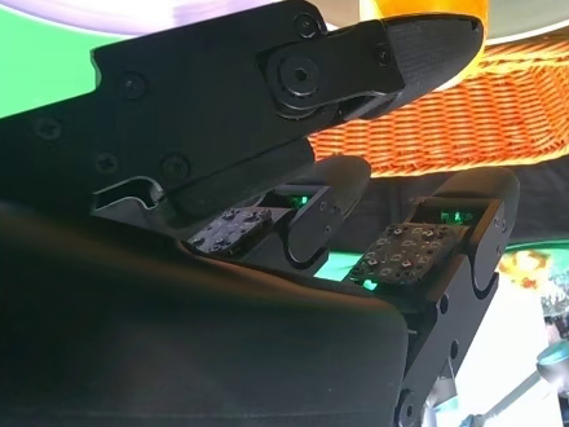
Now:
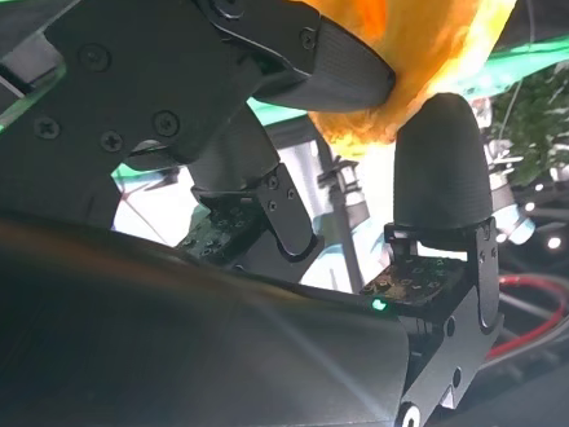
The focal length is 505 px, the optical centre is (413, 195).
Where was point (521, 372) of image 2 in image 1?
out of view
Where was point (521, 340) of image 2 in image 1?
out of view
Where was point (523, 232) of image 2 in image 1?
out of view
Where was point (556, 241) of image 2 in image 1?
out of view
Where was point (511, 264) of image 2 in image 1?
out of view
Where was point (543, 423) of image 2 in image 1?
out of view
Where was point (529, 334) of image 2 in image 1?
out of view
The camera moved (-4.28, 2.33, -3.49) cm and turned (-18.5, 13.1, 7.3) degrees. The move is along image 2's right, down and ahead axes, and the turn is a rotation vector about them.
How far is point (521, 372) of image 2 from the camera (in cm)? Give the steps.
Match in image 1: out of view, so can't triangulate
Depth by eye ≈ 384.5 cm
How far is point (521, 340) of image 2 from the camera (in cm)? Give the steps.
Match in image 1: out of view, so can't triangulate
Depth by eye ≈ 435.1 cm
